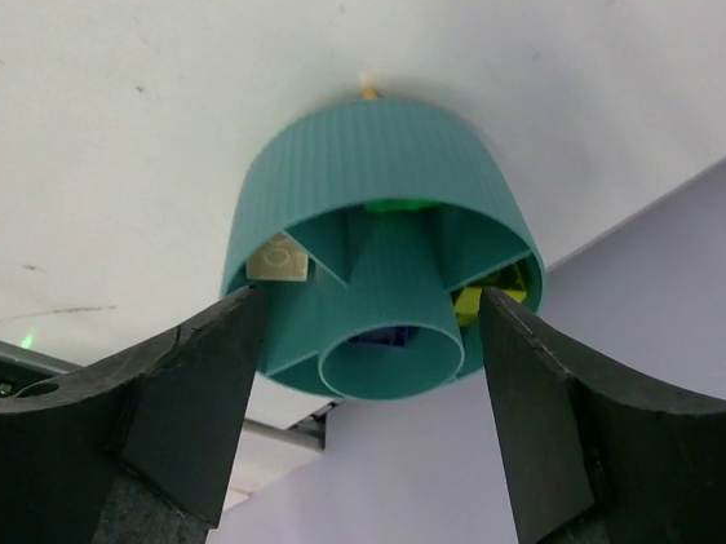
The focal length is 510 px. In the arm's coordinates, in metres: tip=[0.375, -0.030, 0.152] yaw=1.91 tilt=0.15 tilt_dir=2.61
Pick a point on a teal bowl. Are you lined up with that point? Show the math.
Teal bowl: pixel (379, 162)
Spot straight below the gripper: (357, 177)
Error right in the image ≈ 0.009 m
Error up in the image ≈ -0.003 m
Image right, in the arm's axes = (cos(yaw), sin(yaw)) = (cos(1.91), sin(1.91)) = (-0.333, 0.943)
Image up, in the arm's axes = (-sin(yaw), cos(yaw)) = (-0.943, -0.333)
Move = error right * image right + error up * image up = 0.009 * (-0.333, 0.943) + (-0.003) * (-0.943, -0.333) = (0.000, 0.009) m
New position = tip + move = (0.375, -0.030) + (0.000, 0.009) = (0.375, -0.021) m
Distance to move = sqrt(0.000^2 + 0.009^2) = 0.009 m
Lined up (within 0.02 m)? 0.009 < 0.02, so yes
